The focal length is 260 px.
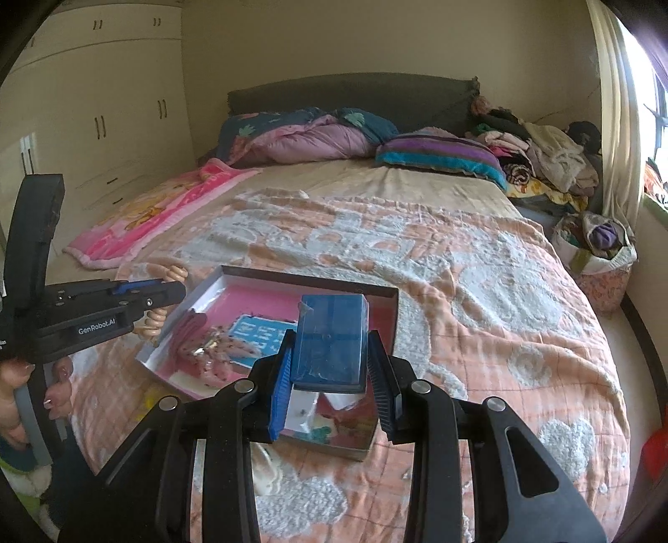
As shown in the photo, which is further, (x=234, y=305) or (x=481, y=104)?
(x=481, y=104)

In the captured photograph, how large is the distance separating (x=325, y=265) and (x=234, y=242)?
0.232 meters

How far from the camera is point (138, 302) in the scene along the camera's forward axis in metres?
0.137

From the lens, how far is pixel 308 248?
521mm

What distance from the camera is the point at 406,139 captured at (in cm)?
106.3

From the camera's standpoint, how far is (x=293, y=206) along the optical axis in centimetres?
70.3

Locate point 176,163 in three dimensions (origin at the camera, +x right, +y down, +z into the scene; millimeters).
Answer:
(-1714, -1221, 2259)

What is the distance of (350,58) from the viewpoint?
1.580 meters

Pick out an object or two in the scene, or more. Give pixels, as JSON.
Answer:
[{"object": "blue transparent case", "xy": [330, 338]}, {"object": "wardrobe", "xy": [84, 105]}, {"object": "bag", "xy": [601, 251]}]

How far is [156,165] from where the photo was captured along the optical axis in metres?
2.015

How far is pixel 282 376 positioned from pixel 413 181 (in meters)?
0.969

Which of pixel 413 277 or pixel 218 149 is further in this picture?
pixel 218 149

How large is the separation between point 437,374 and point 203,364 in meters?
0.274

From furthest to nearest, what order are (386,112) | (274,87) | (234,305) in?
(274,87) → (386,112) → (234,305)

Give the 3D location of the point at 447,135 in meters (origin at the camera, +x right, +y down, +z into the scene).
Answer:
(0.631, -0.757, 1.145)

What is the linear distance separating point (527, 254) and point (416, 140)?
0.811 metres

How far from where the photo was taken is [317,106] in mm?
1743

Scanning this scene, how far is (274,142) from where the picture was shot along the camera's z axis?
1.199 meters
